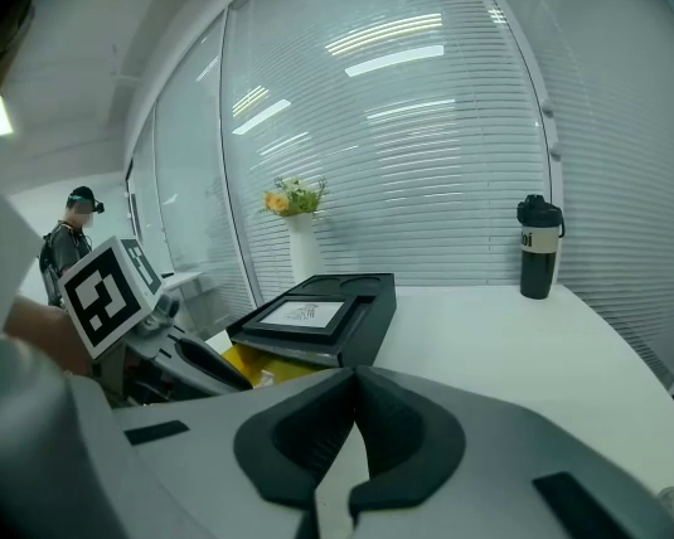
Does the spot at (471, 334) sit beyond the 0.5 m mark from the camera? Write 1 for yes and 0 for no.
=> 0
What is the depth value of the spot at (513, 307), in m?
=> 0.269 m
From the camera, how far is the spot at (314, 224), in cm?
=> 59.9 cm
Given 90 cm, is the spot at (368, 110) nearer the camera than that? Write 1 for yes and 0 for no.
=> 1
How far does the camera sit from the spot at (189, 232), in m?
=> 1.047 m
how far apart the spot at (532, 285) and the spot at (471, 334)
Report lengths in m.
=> 0.192 m
